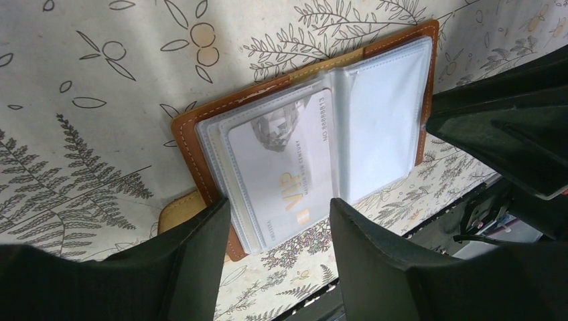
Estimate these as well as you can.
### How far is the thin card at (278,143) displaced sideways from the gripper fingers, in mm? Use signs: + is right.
-1

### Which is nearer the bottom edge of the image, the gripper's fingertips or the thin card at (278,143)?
the gripper's fingertips

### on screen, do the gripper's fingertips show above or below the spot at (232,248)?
above

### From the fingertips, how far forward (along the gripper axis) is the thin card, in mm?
17

